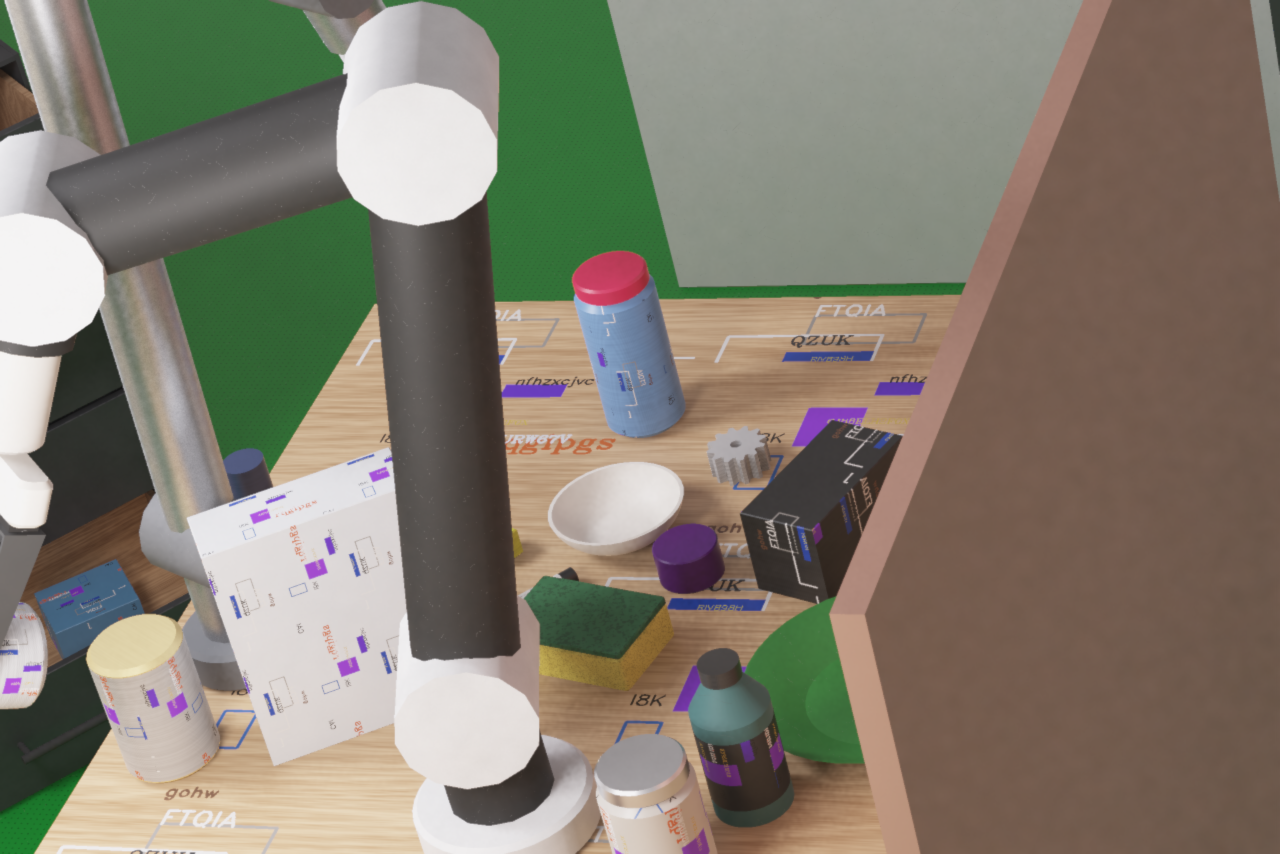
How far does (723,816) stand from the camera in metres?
2.692

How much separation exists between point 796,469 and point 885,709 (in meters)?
0.818

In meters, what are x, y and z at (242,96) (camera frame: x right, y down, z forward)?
(-0.592, -0.492, 5.696)

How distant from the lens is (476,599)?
2.587m

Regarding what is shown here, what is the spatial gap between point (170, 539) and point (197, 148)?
20.96 inches

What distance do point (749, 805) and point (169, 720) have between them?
46.1 centimetres

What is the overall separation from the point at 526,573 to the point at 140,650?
1.085 ft

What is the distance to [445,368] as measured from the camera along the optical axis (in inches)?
97.68

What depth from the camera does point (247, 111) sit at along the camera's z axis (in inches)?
96.23

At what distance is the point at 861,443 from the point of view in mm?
2915

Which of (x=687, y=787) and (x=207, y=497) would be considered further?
(x=207, y=497)

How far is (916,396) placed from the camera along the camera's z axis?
308.5 cm

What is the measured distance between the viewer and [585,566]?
2990mm

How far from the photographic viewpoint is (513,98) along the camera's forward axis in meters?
5.505

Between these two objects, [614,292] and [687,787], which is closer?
[687,787]

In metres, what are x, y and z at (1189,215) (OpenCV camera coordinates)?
(0.398, -0.153, 2.770)

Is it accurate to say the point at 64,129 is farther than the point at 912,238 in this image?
No
